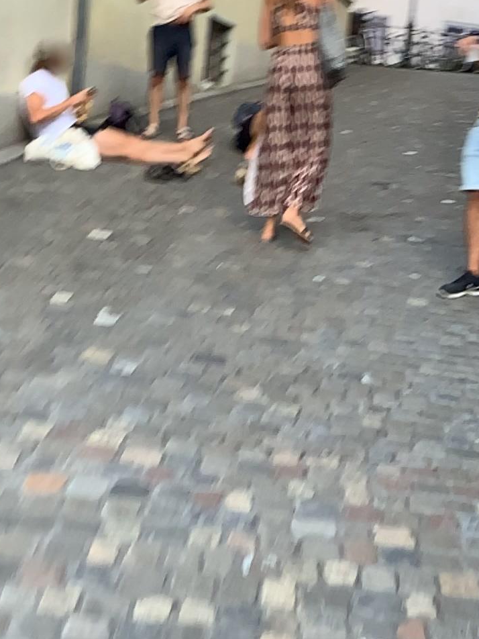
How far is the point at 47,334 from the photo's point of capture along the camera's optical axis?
407cm

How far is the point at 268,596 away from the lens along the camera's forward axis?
248cm

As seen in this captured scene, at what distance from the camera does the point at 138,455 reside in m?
3.15

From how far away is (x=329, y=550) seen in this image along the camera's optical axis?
2.69 m

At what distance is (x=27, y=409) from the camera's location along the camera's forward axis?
3.43m

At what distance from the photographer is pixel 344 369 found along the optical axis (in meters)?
4.06

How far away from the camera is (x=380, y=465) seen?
10.6 feet

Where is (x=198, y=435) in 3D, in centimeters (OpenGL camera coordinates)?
(-12, -35, -335)

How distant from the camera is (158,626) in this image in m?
2.35

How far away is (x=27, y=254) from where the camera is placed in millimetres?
4873
